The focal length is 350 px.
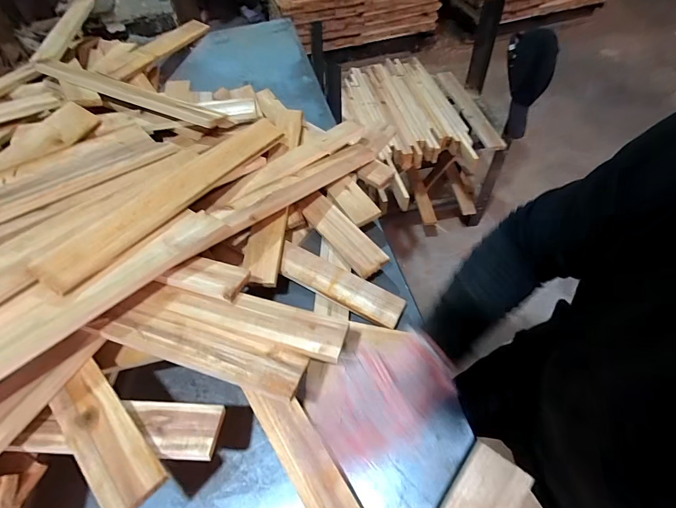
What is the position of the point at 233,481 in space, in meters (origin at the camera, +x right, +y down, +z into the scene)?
(-0.143, 0.312, 0.477)

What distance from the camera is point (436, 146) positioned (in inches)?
44.67

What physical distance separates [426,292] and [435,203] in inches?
14.79

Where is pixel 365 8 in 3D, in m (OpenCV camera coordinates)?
(0.169, -1.532, 2.169)

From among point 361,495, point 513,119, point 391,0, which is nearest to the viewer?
point 361,495

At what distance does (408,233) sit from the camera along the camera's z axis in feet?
5.18

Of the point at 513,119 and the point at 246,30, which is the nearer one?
the point at 513,119

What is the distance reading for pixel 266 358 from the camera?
1.433 feet

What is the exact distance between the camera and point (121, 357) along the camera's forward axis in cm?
49.9

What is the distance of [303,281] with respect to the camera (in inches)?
23.60

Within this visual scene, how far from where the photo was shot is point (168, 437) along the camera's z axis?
403 mm

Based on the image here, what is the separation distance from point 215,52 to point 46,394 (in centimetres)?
112.7

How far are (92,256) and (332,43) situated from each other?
2.31 meters

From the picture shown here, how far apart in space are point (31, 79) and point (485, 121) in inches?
53.92

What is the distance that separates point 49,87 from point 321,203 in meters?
0.76

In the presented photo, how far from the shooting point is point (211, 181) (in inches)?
24.03

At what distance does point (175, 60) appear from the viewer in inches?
44.64

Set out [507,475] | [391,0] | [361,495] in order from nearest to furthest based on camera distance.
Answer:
[507,475], [361,495], [391,0]

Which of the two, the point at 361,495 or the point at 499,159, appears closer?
the point at 361,495

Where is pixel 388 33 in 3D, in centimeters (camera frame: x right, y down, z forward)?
(33.6, -145.6, 229.5)

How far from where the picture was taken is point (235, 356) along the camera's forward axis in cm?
43.6

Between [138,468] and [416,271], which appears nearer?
[138,468]

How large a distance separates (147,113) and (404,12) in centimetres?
208.3
